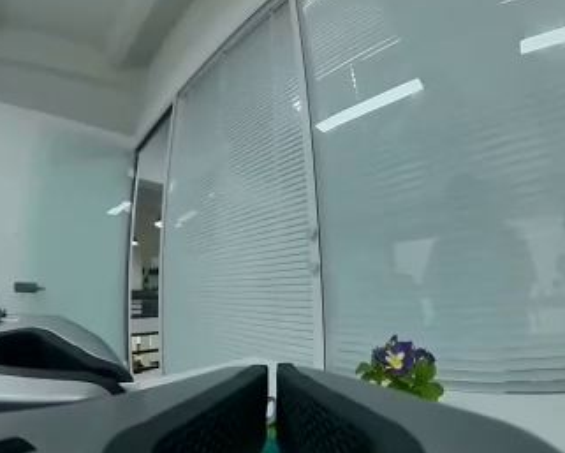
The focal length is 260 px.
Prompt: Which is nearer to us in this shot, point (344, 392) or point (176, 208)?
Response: Of point (344, 392) and point (176, 208), the one in front from the camera's view is point (344, 392).

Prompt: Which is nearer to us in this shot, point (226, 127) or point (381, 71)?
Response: Of point (226, 127) and point (381, 71), the one in front from the camera's view is point (381, 71).

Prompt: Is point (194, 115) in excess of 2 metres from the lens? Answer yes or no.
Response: No.

